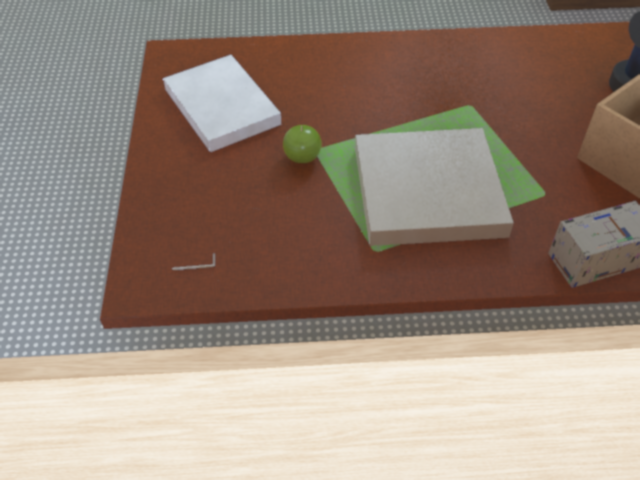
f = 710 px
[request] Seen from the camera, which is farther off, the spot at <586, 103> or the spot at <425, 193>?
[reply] the spot at <586, 103>
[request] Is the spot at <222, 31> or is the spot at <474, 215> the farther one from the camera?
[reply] the spot at <222, 31>
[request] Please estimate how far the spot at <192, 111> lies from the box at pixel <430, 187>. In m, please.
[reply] 0.46 m
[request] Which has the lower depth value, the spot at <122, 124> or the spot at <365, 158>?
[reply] the spot at <365, 158>
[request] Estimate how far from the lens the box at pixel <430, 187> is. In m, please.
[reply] 1.15 m
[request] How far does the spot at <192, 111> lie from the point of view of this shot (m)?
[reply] 1.29 m
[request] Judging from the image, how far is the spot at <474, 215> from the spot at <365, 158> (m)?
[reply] 0.21 m
